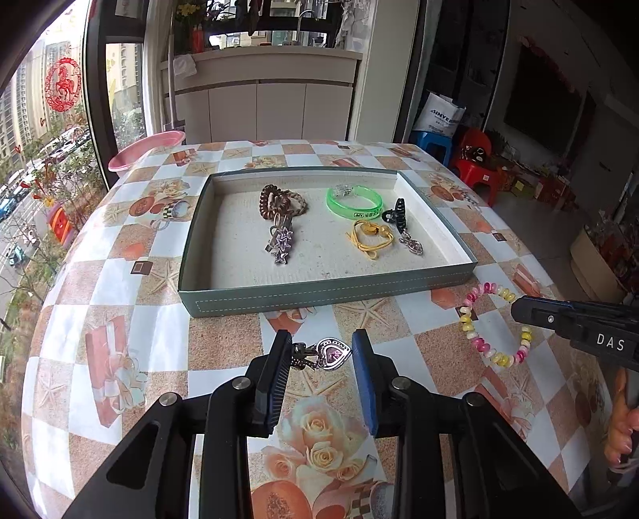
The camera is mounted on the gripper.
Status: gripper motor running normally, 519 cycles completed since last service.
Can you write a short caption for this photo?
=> A robot gripper holds a silver charm over a patterned table where a tray of bracelets sits by a window.
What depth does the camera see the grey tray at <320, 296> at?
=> ~201 millimeters
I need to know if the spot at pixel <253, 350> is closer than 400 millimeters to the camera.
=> yes
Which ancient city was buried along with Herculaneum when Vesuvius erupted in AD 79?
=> Pompeii
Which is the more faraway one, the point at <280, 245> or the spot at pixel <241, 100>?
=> the spot at pixel <241, 100>
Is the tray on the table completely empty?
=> No, there are several bracelets and bands lying in it.
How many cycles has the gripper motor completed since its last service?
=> It has completed 519 cycles since its last service.
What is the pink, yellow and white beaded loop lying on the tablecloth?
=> It looks like a beaded bracelet.
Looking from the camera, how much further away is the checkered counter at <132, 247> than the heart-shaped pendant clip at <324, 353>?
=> ~103 millimeters
